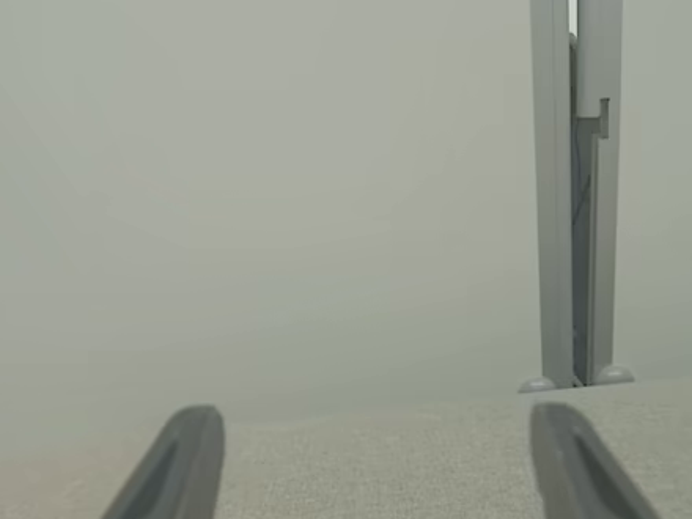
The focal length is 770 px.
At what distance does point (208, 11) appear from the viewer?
0.67 meters

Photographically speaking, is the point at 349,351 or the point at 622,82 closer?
the point at 622,82

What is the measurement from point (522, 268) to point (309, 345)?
0.723 feet

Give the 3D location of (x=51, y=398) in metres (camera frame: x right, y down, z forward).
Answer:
(-0.299, 0.144, 0.801)

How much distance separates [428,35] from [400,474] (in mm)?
409

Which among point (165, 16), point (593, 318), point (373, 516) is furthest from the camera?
point (593, 318)

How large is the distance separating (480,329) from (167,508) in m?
0.69

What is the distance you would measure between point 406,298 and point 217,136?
0.749ft

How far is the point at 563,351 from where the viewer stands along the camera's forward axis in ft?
2.50

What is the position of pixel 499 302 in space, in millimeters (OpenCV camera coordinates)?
(149, 43, 743)

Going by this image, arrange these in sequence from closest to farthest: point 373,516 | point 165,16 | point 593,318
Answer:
point 373,516 < point 165,16 < point 593,318

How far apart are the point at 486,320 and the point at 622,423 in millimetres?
340

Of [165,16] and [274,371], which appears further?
[274,371]

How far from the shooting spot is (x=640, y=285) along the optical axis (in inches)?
28.99

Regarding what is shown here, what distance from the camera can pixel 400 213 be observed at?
0.72 meters

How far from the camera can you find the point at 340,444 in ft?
1.43

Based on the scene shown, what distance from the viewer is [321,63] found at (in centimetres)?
68.1

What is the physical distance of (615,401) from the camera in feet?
1.45

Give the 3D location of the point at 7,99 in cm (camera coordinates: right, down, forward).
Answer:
(-29.4, -13.8, 70.4)

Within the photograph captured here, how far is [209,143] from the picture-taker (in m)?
0.71

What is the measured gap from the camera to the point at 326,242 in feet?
2.40

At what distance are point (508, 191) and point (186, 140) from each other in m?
0.29

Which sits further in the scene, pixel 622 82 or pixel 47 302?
pixel 47 302
